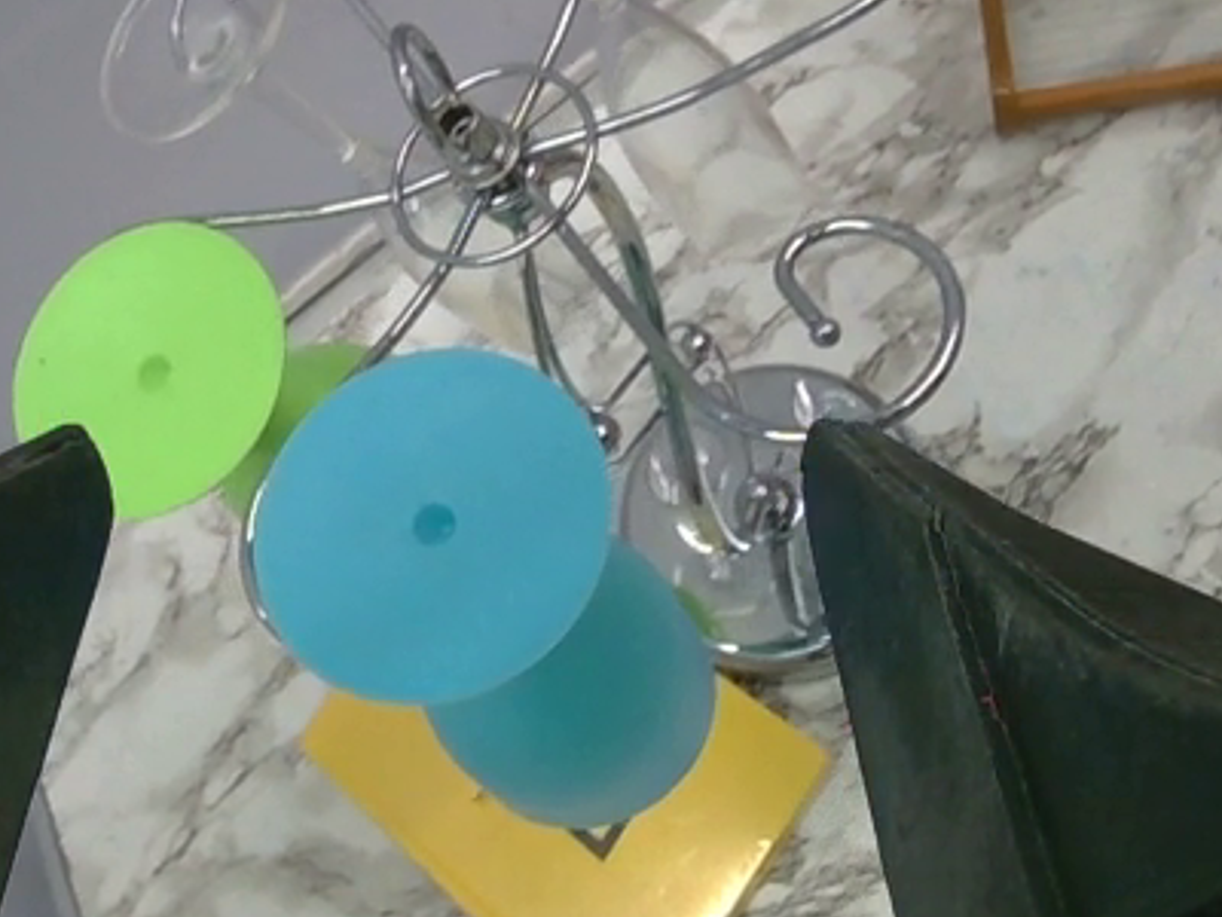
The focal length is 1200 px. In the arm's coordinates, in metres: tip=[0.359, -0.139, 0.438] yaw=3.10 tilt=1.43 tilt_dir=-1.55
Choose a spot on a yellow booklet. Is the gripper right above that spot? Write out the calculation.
Yellow booklet: pixel (618, 912)
Where the gripper would land: (896, 836)
Offset right in the picture ≈ -0.117 m
Offset up in the picture ≈ -0.024 m
Picture right, in the arm's axes = (cos(yaw), sin(yaw)) = (cos(3.10), sin(3.10)) = (-0.999, 0.042)
Picture up, in the arm's axes = (-sin(yaw), cos(yaw)) = (-0.042, -0.999)
Move = offset right × picture right + offset up × picture up = -0.117 × (-0.999, 0.042) + (-0.024) × (-0.042, -0.999) = (0.118, 0.019) m
Target = tip + move = (0.359, -0.139) + (0.118, 0.019) = (0.477, -0.120) m
Distance to move = √(0.118² + 0.019²) = 0.120 m
Lined up (within 0.02 m)? 0.120 ≥ 0.02, so no
